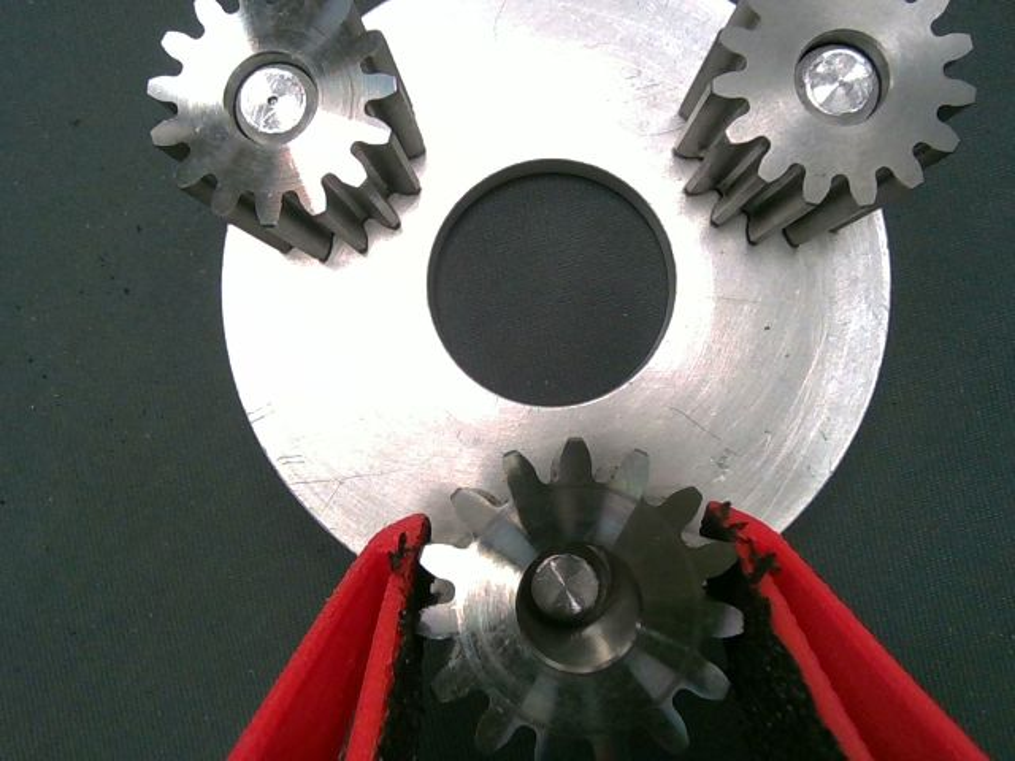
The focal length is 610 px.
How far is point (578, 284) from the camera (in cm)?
13.3
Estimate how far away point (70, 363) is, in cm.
13.5
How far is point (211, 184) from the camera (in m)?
0.103
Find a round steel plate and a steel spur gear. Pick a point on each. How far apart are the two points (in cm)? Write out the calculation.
Round steel plate: pixel (746, 405), depth ≈ 12.6 cm
Steel spur gear: pixel (579, 617), depth ≈ 7.7 cm
Gap in the image plane ≈ 4.7 cm
Depth gap = 12.6 − 7.7 = 4.9 cm
Total distance = √(gap in the image plane² + depth gap²) = √(4.7² + 4.9²) = 6.8 cm
